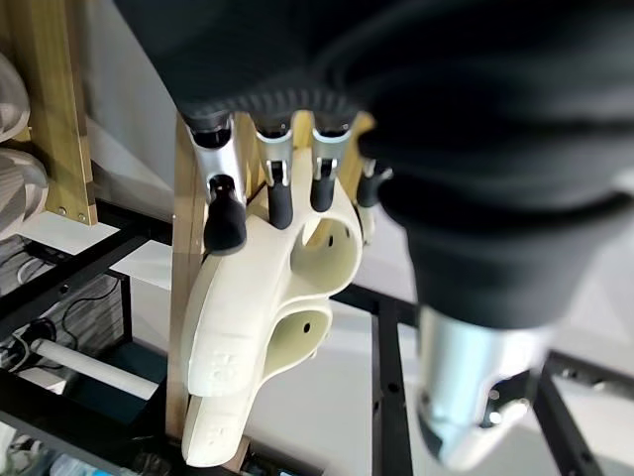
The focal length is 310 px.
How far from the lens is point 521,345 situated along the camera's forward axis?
0.242 ft

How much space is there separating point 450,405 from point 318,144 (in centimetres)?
10.3

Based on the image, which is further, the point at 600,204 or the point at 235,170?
the point at 235,170

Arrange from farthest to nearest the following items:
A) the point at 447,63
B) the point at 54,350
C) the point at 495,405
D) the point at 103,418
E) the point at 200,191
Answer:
the point at 54,350
the point at 103,418
the point at 200,191
the point at 495,405
the point at 447,63

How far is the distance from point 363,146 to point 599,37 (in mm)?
39

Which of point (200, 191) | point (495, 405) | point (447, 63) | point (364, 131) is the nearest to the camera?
point (447, 63)

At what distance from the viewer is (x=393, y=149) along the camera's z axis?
0.060 metres

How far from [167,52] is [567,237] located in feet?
0.256

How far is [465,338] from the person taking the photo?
76mm

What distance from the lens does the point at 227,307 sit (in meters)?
0.149

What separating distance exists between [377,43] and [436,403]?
9.2 centimetres

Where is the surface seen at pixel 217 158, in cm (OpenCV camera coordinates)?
(-2.9, -2.7, 8.5)

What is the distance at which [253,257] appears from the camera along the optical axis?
15.5 cm

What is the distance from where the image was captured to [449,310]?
75 mm

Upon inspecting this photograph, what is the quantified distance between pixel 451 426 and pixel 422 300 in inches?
1.71

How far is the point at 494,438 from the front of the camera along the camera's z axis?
0.096 meters

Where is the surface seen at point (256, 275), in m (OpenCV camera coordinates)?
(-0.034, 0.009, 0.155)

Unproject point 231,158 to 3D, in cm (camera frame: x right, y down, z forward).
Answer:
(-2.7, -2.8, 9.0)

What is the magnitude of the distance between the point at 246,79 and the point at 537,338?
85mm

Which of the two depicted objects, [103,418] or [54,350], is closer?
[103,418]

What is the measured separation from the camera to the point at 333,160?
0.449ft

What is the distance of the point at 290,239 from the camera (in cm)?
16.8

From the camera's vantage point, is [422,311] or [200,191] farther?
[200,191]
